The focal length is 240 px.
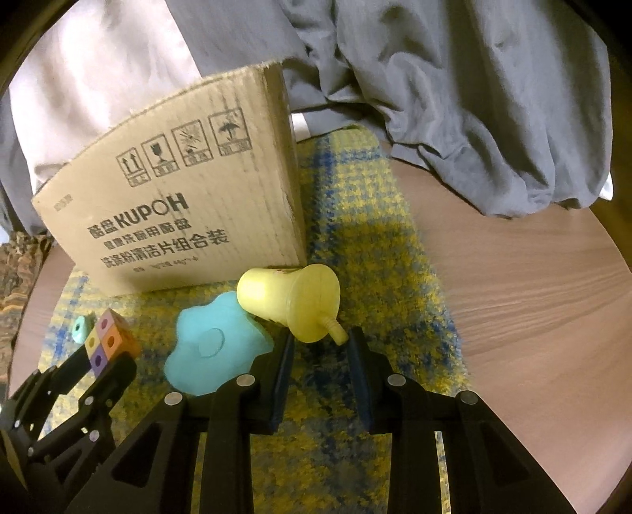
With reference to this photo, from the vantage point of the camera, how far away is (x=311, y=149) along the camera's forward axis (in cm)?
34.1

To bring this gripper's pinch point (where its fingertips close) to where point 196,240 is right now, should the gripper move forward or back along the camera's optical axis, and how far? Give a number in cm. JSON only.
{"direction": "forward", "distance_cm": 2.2}

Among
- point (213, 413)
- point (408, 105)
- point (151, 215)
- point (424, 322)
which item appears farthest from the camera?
point (408, 105)

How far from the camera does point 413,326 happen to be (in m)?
0.154

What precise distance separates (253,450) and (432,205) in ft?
0.898

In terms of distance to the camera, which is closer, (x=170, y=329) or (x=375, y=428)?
(x=375, y=428)

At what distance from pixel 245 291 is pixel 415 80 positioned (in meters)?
0.331

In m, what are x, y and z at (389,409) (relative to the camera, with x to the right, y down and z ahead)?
(0.024, 0.046, 0.069)

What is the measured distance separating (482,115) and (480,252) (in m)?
0.200

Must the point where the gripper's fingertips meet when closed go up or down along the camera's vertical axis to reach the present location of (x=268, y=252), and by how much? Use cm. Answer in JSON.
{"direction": "up", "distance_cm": 5.0}

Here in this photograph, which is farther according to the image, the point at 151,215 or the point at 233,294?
the point at 233,294

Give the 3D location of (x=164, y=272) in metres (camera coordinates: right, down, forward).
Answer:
(-0.128, 0.001, 0.176)

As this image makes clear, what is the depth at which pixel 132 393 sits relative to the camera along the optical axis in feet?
0.456

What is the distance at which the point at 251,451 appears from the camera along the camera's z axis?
0.376 ft

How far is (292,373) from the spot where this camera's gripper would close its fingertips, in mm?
36

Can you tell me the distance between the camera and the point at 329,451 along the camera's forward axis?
0.112 metres

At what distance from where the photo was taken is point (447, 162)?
246 mm

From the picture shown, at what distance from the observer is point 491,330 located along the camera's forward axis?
0.147 m

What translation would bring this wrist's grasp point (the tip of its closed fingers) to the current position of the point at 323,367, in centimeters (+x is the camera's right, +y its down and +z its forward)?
(0.3, 2.4, 1.7)

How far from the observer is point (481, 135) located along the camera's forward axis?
0.714 ft

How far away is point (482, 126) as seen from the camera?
0.218 metres

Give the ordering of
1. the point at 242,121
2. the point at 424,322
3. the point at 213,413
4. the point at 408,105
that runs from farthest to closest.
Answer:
the point at 408,105 → the point at 424,322 → the point at 242,121 → the point at 213,413

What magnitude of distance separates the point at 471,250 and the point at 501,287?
47mm

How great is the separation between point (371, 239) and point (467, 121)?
0.238 metres

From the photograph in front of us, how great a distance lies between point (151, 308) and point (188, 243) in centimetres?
9.3

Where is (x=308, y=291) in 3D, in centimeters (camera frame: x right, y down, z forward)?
(-0.4, 1.0, 12.0)
